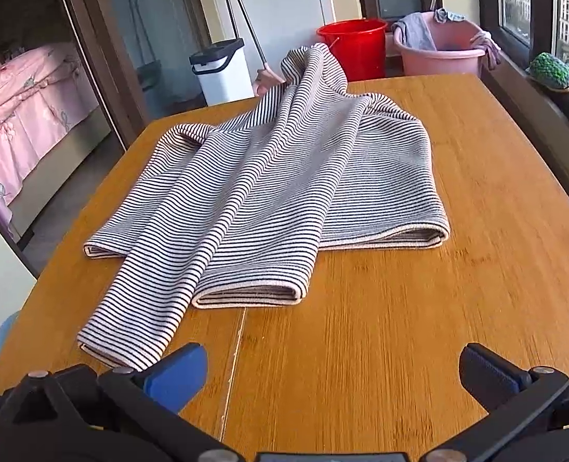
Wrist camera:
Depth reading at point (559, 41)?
About 0.998 metres.

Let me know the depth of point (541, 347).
The depth is 0.180 metres.

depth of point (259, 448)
0.174 metres from the camera.

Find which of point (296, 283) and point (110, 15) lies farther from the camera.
Point (110, 15) is more distant.

